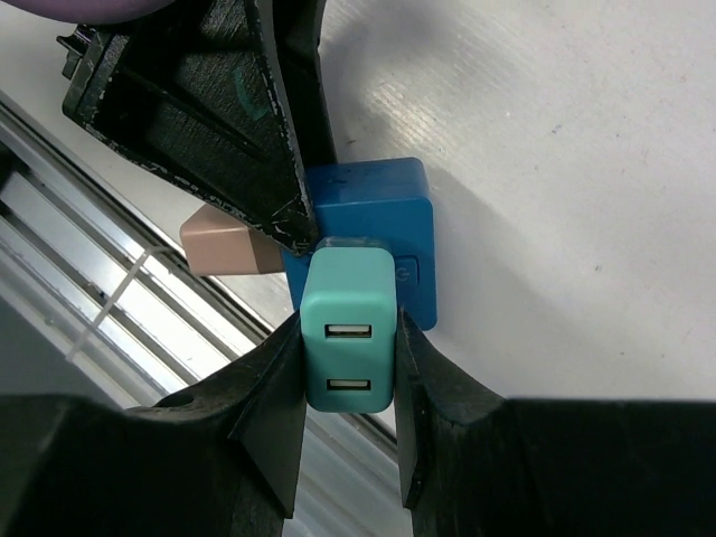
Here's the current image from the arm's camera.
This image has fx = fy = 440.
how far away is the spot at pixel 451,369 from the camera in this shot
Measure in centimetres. 9.2
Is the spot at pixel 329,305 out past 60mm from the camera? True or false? True.
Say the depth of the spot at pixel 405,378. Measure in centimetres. 9.3
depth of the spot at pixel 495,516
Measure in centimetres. 2.9
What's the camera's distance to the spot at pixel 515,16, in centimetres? 22.7
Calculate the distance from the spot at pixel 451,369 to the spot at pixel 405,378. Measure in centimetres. 1.0
